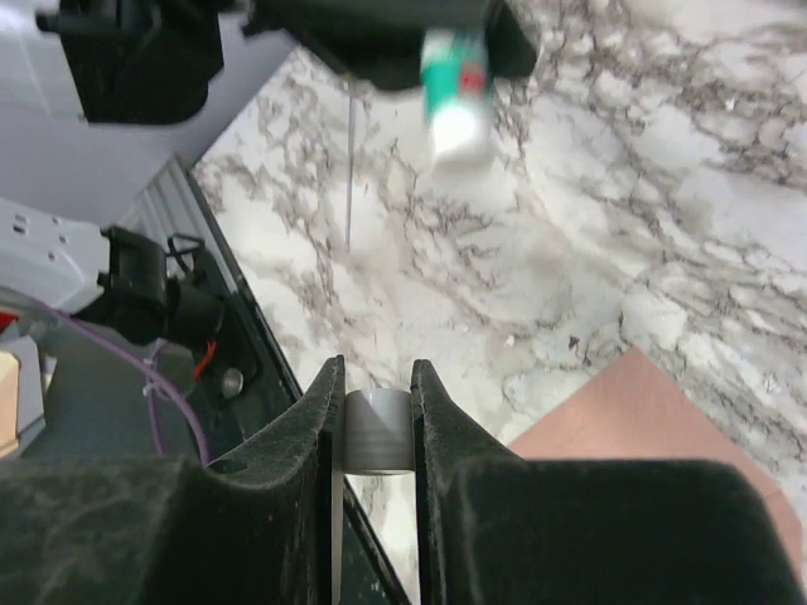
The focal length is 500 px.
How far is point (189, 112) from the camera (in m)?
0.28
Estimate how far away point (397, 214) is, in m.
0.46
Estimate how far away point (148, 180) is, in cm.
70.3
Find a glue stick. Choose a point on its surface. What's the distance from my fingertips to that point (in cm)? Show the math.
Where the fingertips would meet: pixel (387, 371), depth ≈ 14.9 cm
Glue stick: pixel (455, 74), depth ≈ 13.5 cm
Ahead = object depth − fingertip depth = 13.5 − 14.9 = -1.4 cm
Right of the fingertips ≈ 1.9 cm
Down from the fingertips ≈ -8.3 cm
Straight-line distance = √(ahead² + right² + down²) = √((-1.4)² + 1.9² + (-8.3)²) = 8.6 cm
